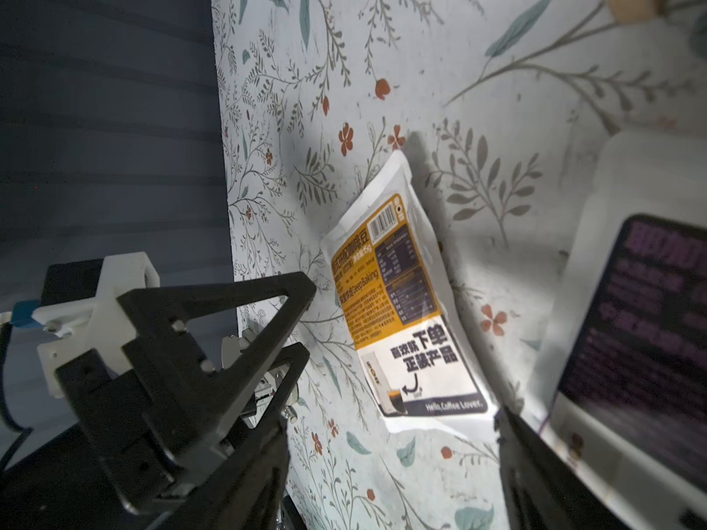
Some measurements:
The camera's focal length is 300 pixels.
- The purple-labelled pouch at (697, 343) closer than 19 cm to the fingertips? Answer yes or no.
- yes
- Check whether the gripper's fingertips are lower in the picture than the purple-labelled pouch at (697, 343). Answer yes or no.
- yes
